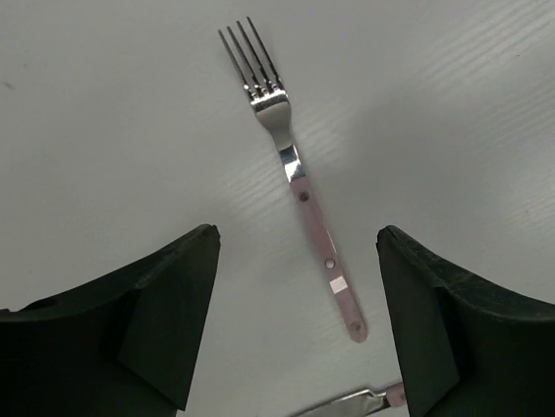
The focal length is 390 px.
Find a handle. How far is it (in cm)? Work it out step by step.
Position in the image: (301, 185)
Edges: (297, 178), (362, 342)
Size in pixels = √((362 - 297)² + (342 - 178)²) = 176 px
Actual size ≈ 11.7 cm
Distance from the camera = focal length × actual size / size in pixels = 390 × 11.7 / 176 = 25.9 cm
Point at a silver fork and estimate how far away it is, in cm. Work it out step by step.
Position in the image: (267, 96)
Edges: (236, 25), (366, 324)
Size in pixels = √((366 - 236)² + (324 - 25)²) = 326 px
Actual size ≈ 21.1 cm
Distance from the camera = focal length × actual size / size in pixels = 390 × 21.1 / 326 = 25.2 cm
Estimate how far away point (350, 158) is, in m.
0.243
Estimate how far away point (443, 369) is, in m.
0.074
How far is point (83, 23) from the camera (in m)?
0.252
